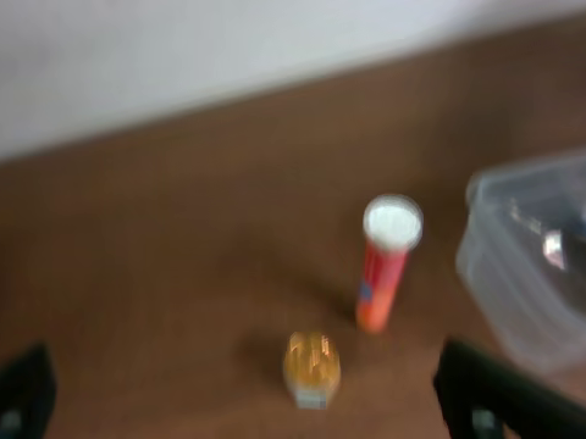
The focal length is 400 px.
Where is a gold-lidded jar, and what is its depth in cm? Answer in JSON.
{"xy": [311, 361], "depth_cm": 28.8}
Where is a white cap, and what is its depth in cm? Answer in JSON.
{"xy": [392, 212], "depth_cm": 26.0}
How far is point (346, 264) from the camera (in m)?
0.397
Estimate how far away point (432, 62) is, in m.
0.607
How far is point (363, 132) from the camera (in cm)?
52.6
